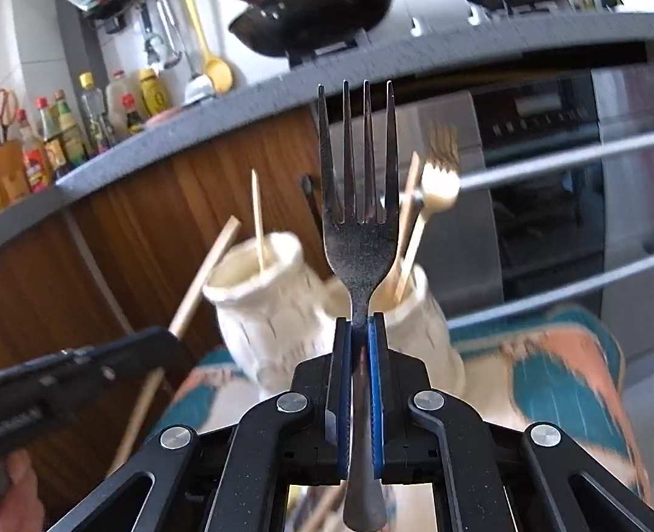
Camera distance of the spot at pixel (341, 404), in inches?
Maybe 3 in.
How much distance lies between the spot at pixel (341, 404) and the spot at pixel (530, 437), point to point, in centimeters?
Around 4 cm, point to point.
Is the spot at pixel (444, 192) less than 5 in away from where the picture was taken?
no
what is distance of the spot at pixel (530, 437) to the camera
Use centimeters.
7 cm, roughly.
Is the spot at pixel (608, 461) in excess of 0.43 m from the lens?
no
